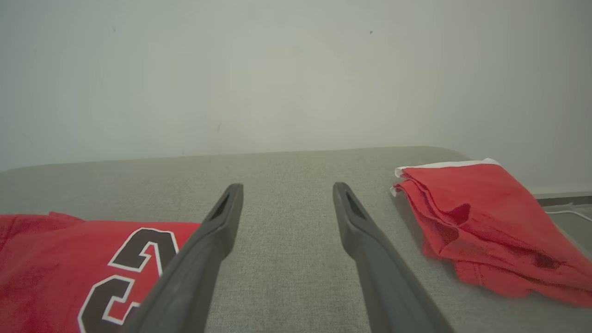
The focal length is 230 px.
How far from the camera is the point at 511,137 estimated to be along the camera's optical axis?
59.8cm

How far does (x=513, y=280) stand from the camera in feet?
0.568

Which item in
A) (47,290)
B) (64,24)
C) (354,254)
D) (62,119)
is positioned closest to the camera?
(354,254)

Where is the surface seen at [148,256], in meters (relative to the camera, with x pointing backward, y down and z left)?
(-0.183, 0.074, 0.119)

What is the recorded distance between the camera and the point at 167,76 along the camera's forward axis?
52.7 cm

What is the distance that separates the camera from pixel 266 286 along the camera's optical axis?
7.97 inches

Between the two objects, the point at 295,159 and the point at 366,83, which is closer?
the point at 295,159

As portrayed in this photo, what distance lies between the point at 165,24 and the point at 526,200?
2.203ft

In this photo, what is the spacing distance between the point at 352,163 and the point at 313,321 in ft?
0.837

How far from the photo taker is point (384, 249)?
69 millimetres

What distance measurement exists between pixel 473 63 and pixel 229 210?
657 mm

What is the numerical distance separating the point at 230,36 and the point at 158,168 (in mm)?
314

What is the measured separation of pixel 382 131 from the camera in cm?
59.0

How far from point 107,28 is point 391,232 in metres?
0.676

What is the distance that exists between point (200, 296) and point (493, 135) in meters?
0.781

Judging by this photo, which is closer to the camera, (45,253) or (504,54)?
(45,253)

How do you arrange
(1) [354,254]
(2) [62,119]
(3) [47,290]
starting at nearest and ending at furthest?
(1) [354,254] → (3) [47,290] → (2) [62,119]

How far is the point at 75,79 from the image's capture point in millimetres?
527

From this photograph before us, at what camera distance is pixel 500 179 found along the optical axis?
0.860ft

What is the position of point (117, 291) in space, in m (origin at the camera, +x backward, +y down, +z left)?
(-0.163, 0.093, 0.131)

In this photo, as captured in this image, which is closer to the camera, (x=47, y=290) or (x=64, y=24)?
(x=47, y=290)

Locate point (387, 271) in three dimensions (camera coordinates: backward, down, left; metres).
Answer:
(-0.064, 0.030, -0.026)

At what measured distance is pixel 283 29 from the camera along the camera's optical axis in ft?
1.574
